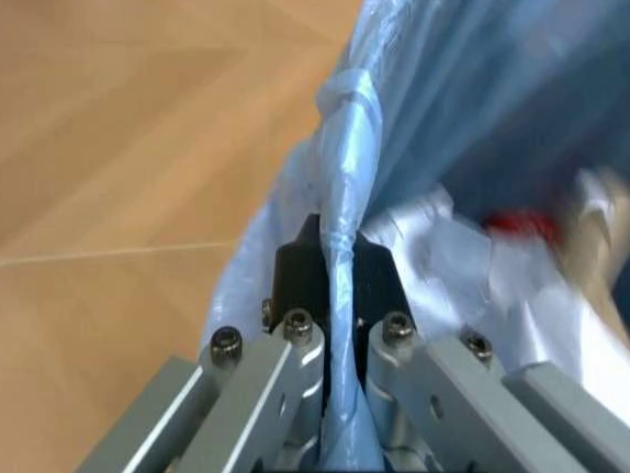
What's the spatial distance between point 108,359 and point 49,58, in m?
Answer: about 0.551 meters
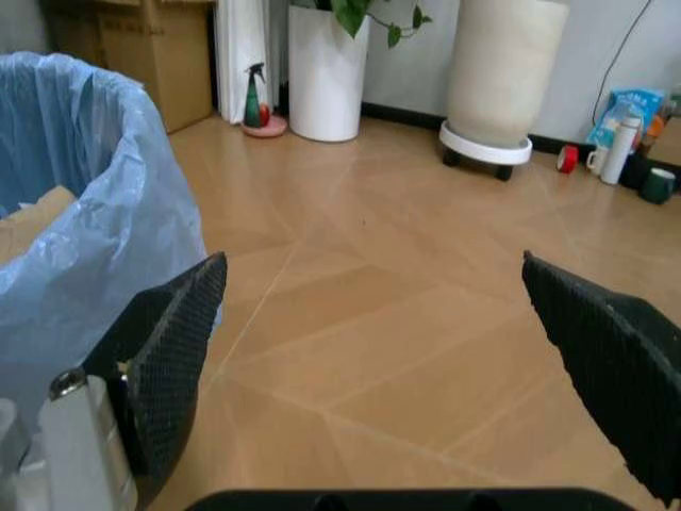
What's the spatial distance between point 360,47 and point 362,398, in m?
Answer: about 1.281 meters
